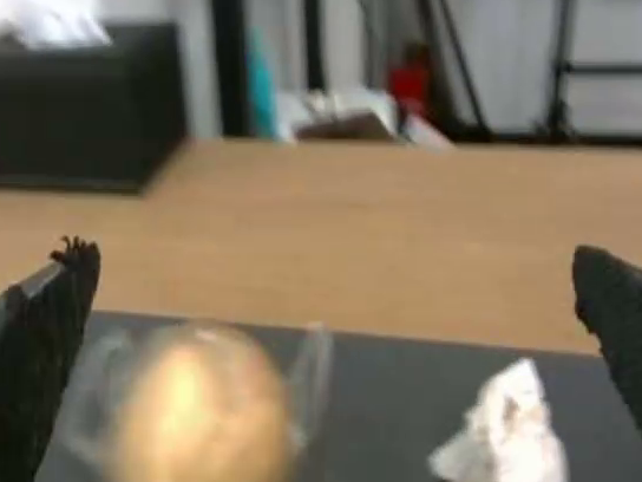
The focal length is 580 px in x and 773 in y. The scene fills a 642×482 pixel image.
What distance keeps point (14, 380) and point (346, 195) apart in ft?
1.379

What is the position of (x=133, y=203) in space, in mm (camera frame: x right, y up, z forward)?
(-168, 26, 511)

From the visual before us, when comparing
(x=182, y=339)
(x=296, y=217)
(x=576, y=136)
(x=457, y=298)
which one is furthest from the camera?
(x=576, y=136)

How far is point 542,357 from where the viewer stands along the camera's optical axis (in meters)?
0.329

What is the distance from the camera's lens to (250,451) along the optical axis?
0.228 meters

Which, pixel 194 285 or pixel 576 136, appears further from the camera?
pixel 576 136

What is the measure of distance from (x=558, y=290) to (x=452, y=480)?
0.549 feet

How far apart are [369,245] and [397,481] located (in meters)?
0.189

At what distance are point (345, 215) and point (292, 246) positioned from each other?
56 mm

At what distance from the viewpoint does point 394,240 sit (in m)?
0.444

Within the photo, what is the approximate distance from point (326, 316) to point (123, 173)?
0.791 feet

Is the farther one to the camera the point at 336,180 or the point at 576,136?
the point at 576,136

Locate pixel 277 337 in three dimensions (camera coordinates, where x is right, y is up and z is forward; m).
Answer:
(-0.027, -0.043, 0.350)

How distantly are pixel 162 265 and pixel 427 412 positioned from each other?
0.743ft

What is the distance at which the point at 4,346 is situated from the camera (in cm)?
8.8

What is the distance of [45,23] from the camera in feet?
1.742

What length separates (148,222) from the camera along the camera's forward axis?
1.585 feet

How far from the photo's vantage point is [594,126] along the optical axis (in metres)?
2.639

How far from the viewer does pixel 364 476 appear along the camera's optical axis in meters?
0.271

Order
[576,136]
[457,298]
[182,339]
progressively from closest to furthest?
[182,339], [457,298], [576,136]

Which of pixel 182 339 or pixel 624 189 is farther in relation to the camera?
pixel 624 189

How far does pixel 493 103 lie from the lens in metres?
2.713

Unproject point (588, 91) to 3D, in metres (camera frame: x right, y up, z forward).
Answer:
(1.163, 0.490, 2.593)
